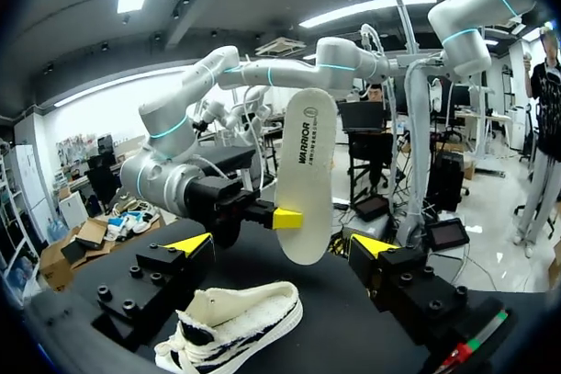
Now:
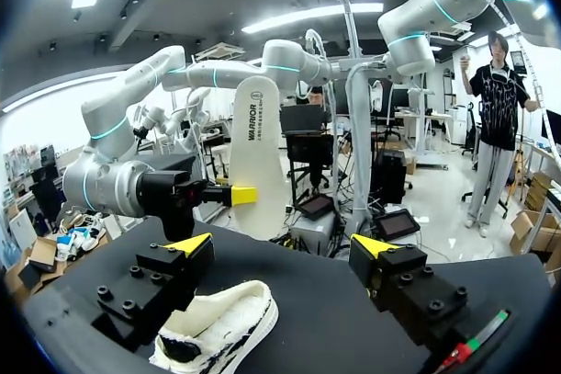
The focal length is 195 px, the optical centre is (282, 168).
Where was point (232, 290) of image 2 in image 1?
[262, 288]
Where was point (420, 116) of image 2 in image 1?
[481, 116]
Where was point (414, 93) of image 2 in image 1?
[475, 91]
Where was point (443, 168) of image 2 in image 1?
[501, 175]
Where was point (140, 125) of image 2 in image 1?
[200, 119]
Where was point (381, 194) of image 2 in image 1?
[436, 199]
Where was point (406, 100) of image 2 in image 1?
[467, 98]
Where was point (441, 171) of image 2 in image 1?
[498, 178]
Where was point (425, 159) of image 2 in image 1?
[484, 164]
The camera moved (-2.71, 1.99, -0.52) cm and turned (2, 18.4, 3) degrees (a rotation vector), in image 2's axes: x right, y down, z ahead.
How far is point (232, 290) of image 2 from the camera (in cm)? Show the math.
Same point in image 1: (262, 288)
Lens distortion: too large to triangulate
Depth by eye ≈ 23.8 cm
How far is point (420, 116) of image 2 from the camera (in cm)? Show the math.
Same point in image 1: (481, 116)
Lens distortion: too large to triangulate
Depth by eye ≈ 266.7 cm
